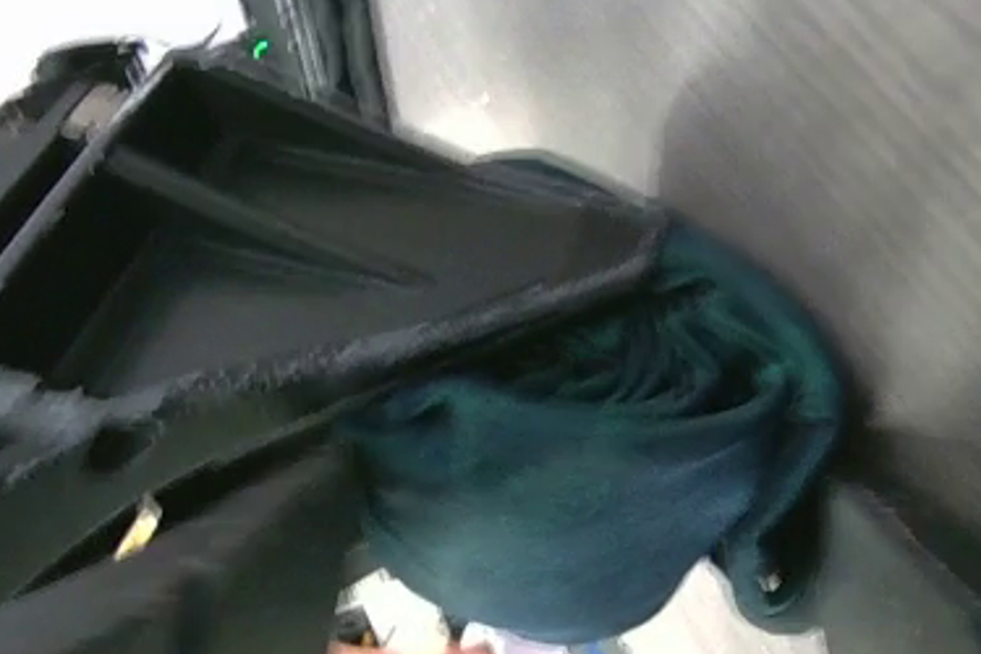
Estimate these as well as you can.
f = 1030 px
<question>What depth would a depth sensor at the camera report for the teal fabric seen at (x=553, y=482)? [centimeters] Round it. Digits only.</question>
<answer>14</answer>
